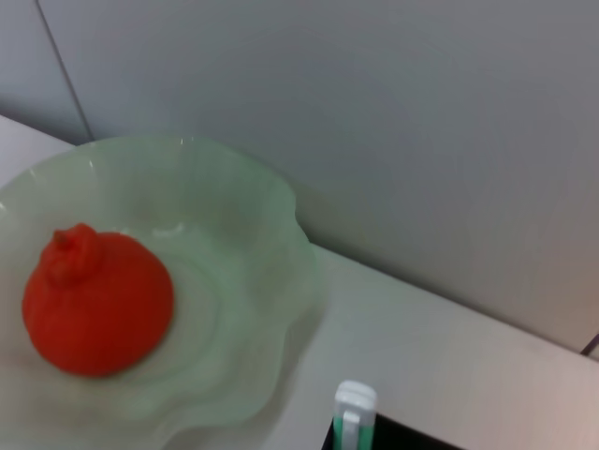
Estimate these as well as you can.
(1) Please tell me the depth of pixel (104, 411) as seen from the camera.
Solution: The camera is 32.2 cm from pixel (104, 411).
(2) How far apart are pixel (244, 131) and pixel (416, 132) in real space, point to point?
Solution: ~12.0 cm
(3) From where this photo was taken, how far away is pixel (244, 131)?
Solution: The depth is 36.4 cm.
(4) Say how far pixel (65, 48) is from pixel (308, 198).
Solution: Just about 19.2 cm.
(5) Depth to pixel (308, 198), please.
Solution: The camera is 38.2 cm from pixel (308, 198).
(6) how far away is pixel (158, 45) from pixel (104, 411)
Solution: About 21.5 cm apart.
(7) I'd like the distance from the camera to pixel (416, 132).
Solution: It's roughly 29.6 cm from the lens.
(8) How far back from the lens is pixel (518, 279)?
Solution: It's 34.0 cm away.
